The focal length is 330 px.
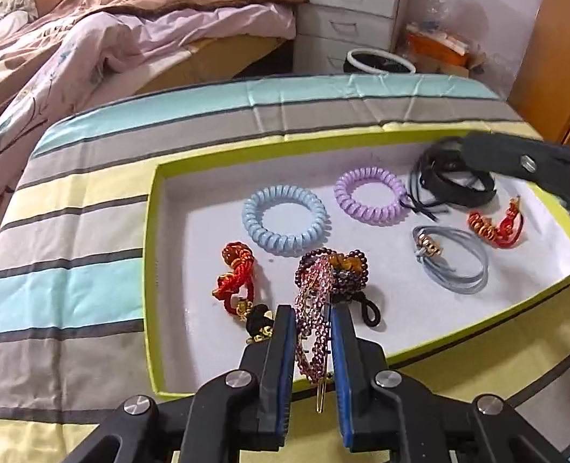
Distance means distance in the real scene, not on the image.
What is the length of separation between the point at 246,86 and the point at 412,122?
0.585 feet

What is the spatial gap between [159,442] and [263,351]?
0.042 m

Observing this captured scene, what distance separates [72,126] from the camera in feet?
0.970

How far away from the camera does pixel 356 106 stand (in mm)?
314

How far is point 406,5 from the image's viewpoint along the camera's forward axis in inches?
42.40

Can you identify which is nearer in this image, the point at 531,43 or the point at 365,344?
the point at 365,344

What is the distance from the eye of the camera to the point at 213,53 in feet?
2.759

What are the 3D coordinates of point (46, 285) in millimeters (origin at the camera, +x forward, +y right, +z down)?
(175, -158, 35)

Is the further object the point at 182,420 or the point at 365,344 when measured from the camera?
the point at 365,344

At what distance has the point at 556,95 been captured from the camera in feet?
2.378

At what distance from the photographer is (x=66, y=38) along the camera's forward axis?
1.616ft

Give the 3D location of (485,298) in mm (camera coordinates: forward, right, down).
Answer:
(175, 122, 42)

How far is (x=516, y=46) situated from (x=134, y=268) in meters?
1.749

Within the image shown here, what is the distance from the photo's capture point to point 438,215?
0.218 m

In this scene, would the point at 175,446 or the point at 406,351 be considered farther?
the point at 406,351

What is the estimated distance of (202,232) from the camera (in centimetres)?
20.9

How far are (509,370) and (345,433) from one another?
0.142 m

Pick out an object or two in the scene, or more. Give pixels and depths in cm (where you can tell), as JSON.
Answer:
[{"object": "grey cord bracelet", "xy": [452, 264]}, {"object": "black band", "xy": [454, 183]}, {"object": "purple coil tie", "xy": [371, 194]}, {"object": "blue coil tie", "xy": [284, 226]}, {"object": "pink beaded hair clip", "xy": [311, 337], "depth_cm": 12.8}]
